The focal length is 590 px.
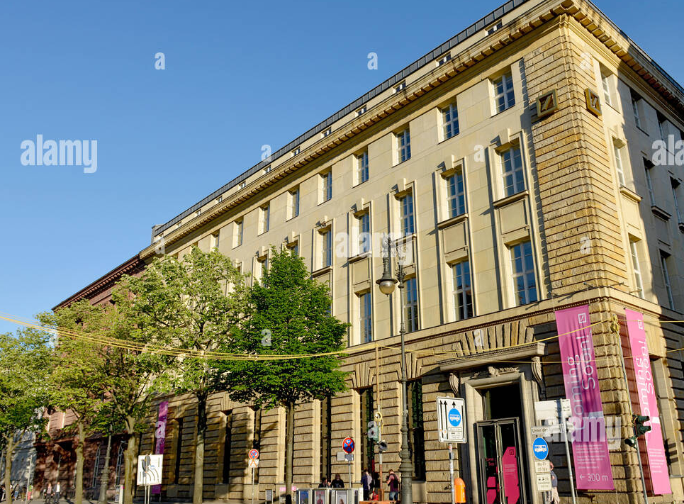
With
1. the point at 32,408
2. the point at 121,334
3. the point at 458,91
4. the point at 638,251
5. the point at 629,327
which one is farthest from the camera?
the point at 32,408

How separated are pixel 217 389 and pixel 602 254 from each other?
17.9m

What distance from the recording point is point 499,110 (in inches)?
1080

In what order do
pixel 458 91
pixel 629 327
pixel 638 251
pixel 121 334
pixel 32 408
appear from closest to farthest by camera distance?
pixel 629 327
pixel 638 251
pixel 458 91
pixel 121 334
pixel 32 408

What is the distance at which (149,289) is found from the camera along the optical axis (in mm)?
30642

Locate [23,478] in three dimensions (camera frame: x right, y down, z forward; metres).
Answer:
(-37.47, 26.74, 70.22)

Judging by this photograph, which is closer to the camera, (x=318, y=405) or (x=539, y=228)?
(x=539, y=228)

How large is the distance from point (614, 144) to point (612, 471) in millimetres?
14544

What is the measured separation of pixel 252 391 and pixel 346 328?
20.3 feet

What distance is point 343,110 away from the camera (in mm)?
38319

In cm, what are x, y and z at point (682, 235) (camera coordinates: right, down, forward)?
(1649, -80, 2775)

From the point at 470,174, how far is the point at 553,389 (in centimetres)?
1096

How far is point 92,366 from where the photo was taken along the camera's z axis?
36.7 m

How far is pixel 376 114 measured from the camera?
110 feet

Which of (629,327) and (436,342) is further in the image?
(436,342)

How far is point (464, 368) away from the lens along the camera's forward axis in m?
24.1

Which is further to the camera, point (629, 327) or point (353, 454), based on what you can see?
point (353, 454)

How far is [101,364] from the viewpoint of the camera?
3660cm

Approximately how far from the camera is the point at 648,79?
2945 centimetres

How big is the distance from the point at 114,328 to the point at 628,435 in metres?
30.0

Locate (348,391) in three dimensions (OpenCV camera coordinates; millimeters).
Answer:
(337, 7201, 30054)

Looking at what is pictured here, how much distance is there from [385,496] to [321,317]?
827 centimetres

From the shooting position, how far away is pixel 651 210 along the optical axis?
1027 inches
